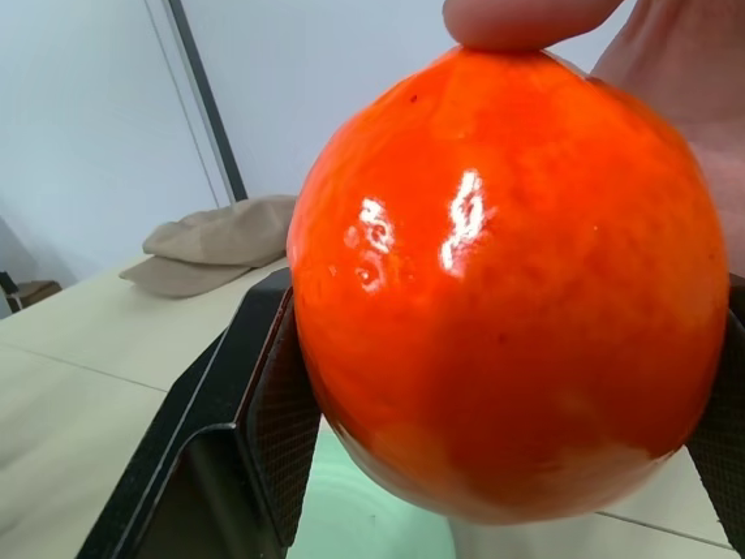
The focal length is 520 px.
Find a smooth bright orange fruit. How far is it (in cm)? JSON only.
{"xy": [511, 279], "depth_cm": 5.4}
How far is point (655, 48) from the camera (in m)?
0.104
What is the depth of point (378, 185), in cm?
6.1
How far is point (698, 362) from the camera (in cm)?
6.1
